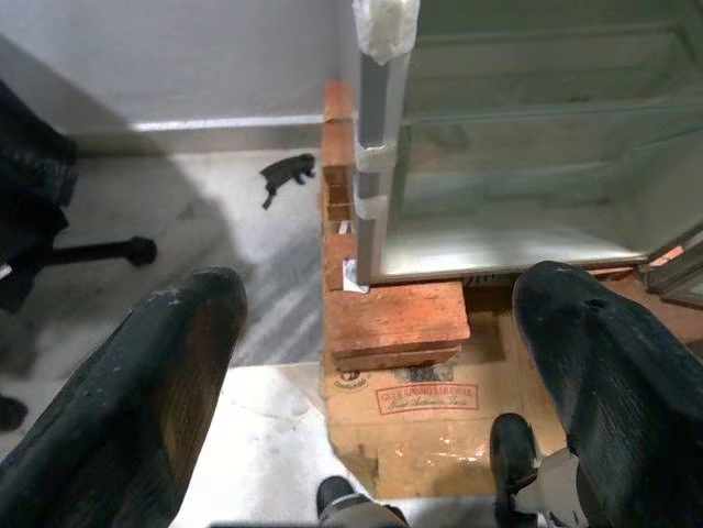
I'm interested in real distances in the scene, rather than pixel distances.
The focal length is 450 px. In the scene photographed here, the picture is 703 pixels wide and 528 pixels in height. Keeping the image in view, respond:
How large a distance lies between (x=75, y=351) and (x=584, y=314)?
0.957m

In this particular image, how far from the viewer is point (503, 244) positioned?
0.625 m

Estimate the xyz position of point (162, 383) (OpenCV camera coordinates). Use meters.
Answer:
(-0.027, 0.016, 0.062)

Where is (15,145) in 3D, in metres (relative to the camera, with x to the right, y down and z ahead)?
(-0.398, -0.141, 0.520)

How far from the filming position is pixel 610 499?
7.0 centimetres

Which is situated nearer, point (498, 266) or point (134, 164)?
point (498, 266)

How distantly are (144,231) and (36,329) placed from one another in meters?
0.268

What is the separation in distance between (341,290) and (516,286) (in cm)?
55.1

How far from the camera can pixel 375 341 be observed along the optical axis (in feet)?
2.045

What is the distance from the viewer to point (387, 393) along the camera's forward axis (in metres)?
0.760

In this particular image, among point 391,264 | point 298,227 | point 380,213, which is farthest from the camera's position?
point 298,227

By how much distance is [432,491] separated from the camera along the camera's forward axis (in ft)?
2.276

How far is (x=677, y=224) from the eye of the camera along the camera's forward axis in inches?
22.51

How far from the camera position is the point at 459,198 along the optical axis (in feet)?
2.034

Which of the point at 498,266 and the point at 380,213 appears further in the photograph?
the point at 498,266

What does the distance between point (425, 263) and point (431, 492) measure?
0.362m

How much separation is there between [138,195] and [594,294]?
998mm

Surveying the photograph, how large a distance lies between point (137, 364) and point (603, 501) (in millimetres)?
75

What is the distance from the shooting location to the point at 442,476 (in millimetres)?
700

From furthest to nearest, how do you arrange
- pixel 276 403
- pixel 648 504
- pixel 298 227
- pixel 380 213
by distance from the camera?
pixel 298 227 → pixel 276 403 → pixel 380 213 → pixel 648 504

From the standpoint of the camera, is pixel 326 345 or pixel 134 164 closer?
pixel 326 345

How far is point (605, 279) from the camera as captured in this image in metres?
0.662

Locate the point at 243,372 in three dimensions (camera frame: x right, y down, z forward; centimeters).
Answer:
(-19.8, 18.7, 78.7)
